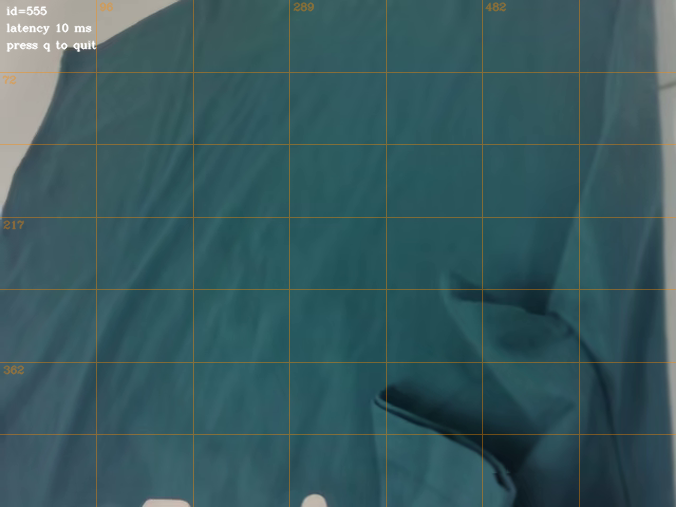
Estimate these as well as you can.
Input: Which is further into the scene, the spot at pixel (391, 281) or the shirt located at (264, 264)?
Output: the shirt located at (264, 264)
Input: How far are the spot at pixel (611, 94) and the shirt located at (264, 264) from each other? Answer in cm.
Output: 19.4 cm
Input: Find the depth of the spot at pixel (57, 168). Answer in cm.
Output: 55.1 cm
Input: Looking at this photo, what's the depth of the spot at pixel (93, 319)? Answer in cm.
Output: 40.7 cm
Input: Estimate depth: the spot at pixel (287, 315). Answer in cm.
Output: 32.5 cm
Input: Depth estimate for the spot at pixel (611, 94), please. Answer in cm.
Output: 29.8 cm
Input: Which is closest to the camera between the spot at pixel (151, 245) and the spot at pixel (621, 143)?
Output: the spot at pixel (621, 143)
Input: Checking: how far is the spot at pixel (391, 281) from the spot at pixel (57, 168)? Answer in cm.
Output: 37.5 cm
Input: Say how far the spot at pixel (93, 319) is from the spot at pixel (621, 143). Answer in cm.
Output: 31.8 cm
